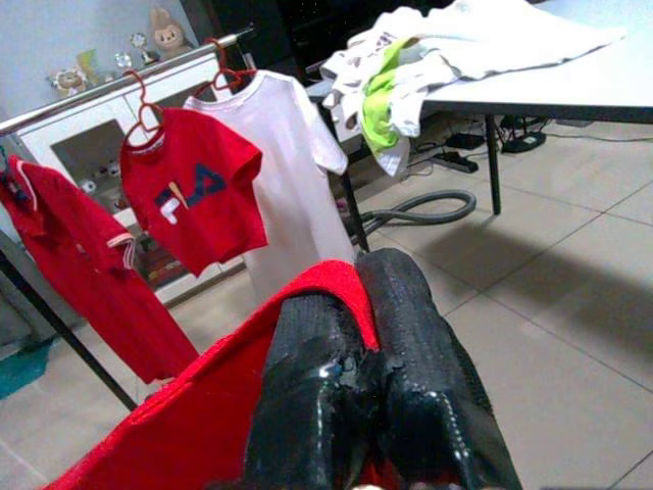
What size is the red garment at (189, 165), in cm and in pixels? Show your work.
Real size ~ 35.2 cm
Edge pixels: (164, 109), (230, 257)
Apparent size = sqrt((230 - 164)**2 + (257 - 109)**2) = 162 px
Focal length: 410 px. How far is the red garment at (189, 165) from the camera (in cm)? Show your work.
Depth = focal length * real size / apparent size = 410 * 35.2 / 162 = 89.1 cm
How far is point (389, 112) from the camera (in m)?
0.68
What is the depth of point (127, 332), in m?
0.97
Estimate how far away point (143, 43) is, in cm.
154.2
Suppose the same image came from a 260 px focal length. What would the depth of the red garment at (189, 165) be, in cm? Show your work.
Depth = focal length * real size / apparent size = 260 * 35.2 / 162 = 56.5 cm
